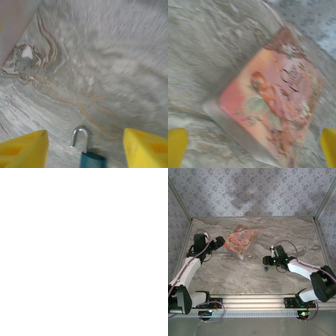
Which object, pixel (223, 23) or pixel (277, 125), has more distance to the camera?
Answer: Pixel (223, 23) is more distant.
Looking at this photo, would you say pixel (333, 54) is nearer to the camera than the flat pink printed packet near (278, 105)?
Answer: Nope
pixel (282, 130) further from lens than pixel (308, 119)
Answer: Nope
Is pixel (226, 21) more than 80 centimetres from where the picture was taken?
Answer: Nope
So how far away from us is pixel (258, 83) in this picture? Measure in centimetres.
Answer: Estimated at 22.2 centimetres.
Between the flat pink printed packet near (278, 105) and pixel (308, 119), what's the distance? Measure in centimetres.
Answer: The distance is about 8.9 centimetres.
